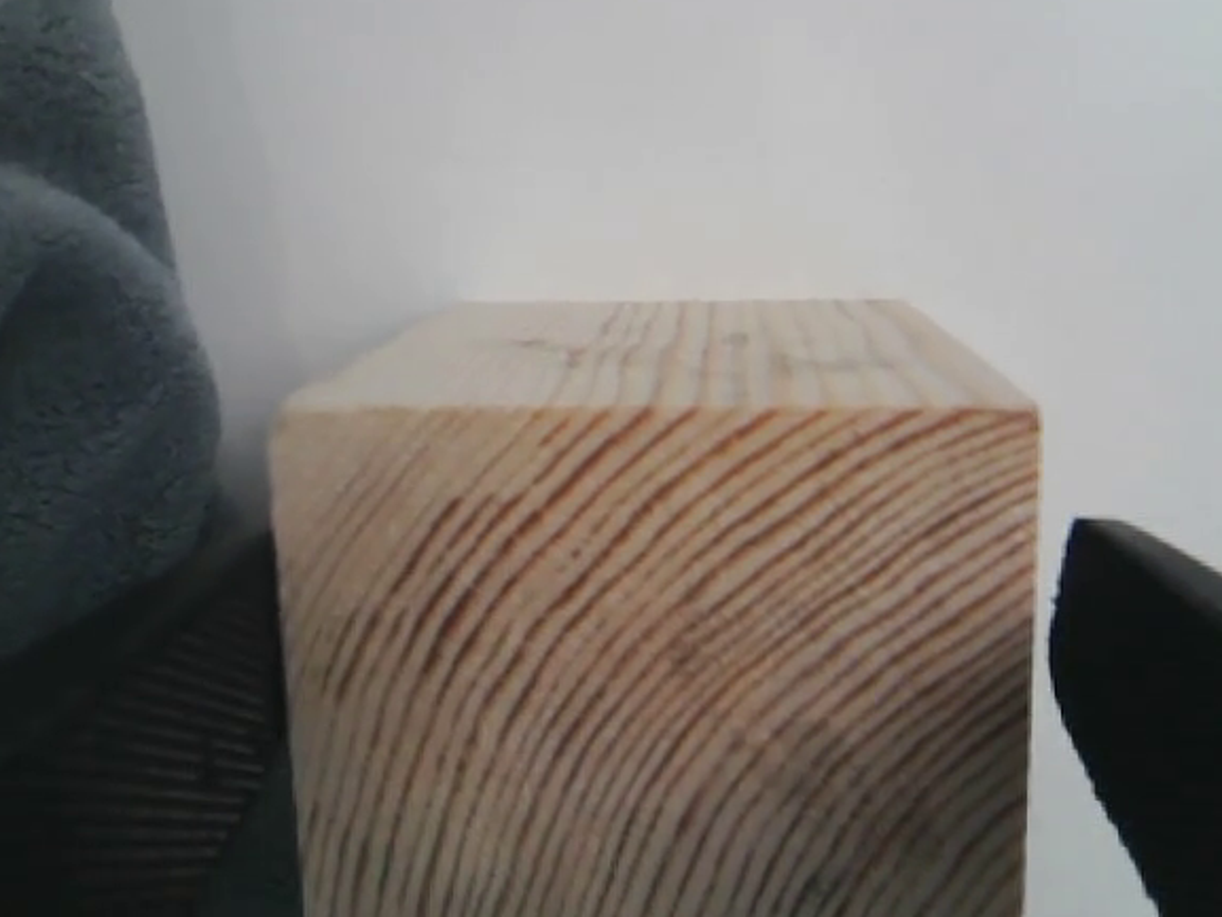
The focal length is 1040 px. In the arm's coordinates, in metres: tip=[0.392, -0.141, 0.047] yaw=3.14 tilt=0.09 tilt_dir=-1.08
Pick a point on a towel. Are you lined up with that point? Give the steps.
Towel: pixel (104, 388)
Going straight down, the gripper lands at: (681, 639)
Offset right in the image ≈ -0.085 m
Offset up in the image ≈ 0.017 m
Image right, in the arm's axes = (cos(yaw), sin(yaw)) = (cos(3.14), sin(3.14)) = (-1.000, 0.002)
Image up, in the arm's axes = (-sin(yaw), cos(yaw)) = (-0.002, -1.000)
Move = offset right · image right + offset up · image up = -0.085 · (-1.000, 0.002) + 0.017 · (-0.002, -1.000) = (0.085, -0.017) m
Target = tip + move = (0.392, -0.141) + (0.085, -0.017) = (0.477, -0.158) m
Length of the move = √(0.085² + (-0.017)²) = 0.087 m
Lined up (within 0.02 m)? 0.087 ≥ 0.02, so no
